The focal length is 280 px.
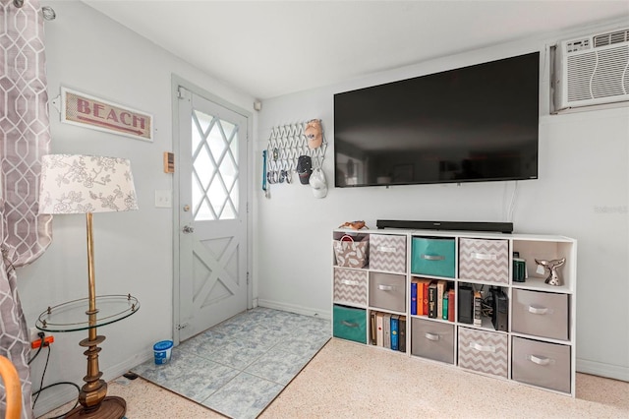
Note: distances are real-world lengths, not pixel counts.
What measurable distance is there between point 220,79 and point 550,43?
267 cm

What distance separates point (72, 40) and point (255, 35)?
109 cm

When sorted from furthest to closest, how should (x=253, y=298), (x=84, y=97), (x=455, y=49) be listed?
1. (x=253, y=298)
2. (x=455, y=49)
3. (x=84, y=97)

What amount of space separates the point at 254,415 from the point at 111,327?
1.11m

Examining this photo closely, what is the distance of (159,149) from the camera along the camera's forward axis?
211 centimetres

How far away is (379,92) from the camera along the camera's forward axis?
7.60ft

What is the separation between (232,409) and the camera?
1552mm

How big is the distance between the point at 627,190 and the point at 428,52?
1654 millimetres

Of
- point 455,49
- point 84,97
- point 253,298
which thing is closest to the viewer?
point 84,97

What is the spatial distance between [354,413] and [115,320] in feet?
4.40

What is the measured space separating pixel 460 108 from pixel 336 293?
5.74 ft

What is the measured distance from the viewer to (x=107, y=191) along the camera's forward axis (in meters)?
1.33

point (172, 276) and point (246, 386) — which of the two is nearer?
point (246, 386)

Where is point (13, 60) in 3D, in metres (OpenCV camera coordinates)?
(-1.48, -0.73, 1.36)

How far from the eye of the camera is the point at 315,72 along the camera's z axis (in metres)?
2.51

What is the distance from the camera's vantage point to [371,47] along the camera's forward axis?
7.02ft

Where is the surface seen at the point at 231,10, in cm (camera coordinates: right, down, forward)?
(-52, -125, 173)

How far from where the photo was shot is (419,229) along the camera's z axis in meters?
2.23

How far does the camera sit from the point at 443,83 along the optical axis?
2.09 metres

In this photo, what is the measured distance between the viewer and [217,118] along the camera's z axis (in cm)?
263

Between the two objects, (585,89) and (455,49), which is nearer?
(585,89)

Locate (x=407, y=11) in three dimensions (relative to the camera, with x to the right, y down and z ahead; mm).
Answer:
(589, -1256, 1753)

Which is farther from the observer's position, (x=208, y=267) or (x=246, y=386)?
(x=208, y=267)
